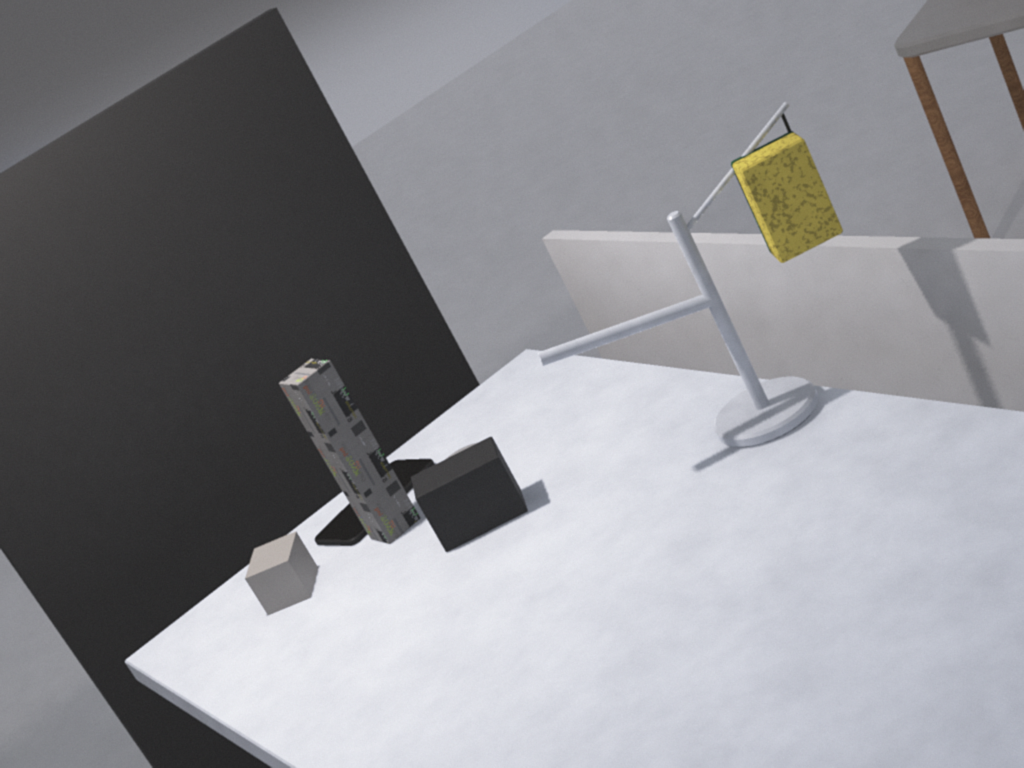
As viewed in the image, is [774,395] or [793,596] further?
[774,395]

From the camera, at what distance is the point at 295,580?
5.821 ft

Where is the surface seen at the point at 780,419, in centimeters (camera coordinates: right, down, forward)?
(25.5, 3.4, 161.8)

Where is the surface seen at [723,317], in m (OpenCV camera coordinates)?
(0.200, -0.063, 1.614)

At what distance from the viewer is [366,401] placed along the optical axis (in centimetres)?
221.6

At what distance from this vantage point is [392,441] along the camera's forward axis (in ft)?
7.36

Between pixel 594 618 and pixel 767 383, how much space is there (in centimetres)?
34.3

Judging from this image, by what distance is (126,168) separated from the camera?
2015mm

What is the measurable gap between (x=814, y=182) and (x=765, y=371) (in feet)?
1.32

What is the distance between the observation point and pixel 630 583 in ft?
4.96

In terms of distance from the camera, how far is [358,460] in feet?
5.83

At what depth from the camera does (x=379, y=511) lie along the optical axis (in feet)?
5.89

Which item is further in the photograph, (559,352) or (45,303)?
(45,303)

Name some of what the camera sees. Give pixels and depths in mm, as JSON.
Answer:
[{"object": "box", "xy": [350, 450], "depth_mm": 1772}, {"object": "block", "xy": [468, 494], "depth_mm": 1709}]

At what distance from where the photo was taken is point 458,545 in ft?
5.67

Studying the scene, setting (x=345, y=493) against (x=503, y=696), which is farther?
(x=345, y=493)

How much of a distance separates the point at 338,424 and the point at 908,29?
5.941 feet

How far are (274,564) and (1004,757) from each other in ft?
2.87
